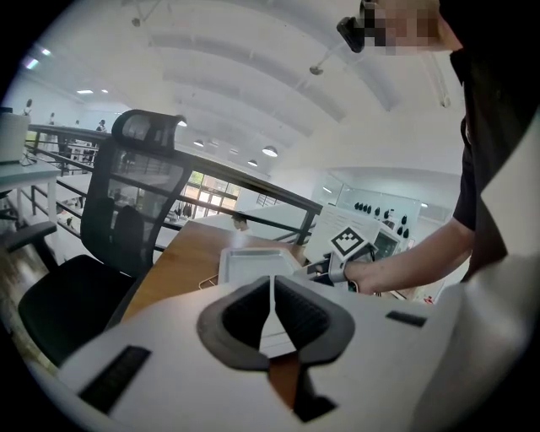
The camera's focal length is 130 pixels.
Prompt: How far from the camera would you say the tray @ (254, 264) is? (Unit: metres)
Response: 0.37 m.

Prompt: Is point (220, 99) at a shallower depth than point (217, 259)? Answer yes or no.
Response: No.

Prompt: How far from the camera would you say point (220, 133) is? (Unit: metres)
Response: 4.89 m.

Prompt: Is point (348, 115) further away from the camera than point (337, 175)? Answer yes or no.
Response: No.

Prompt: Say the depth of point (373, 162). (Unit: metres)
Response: 1.93 m.

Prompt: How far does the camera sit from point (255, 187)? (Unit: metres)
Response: 0.71 m.

